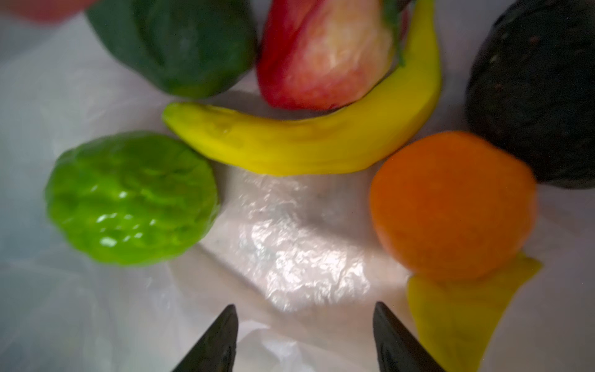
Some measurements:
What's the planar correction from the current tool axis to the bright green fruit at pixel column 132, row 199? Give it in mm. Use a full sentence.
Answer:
To line the gripper up with the bright green fruit at pixel column 132, row 199 in its own frame, it should move 76 mm to the left and 43 mm up.
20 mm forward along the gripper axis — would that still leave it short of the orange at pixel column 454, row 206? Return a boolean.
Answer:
False
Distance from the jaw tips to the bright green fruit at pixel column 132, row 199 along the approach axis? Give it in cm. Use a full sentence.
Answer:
Measured along the approach axis, the fingertips are short of the bright green fruit at pixel column 132, row 199 by 1.9 cm.
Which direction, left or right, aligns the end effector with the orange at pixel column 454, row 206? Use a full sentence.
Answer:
Relative to my fingers, the orange at pixel column 454, row 206 is on my right.
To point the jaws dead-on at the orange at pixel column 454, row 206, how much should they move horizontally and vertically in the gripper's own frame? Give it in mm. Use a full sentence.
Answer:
The in-plane displacement from the gripper axis to the orange at pixel column 454, row 206 amounts to 61 mm to the right and 46 mm up.
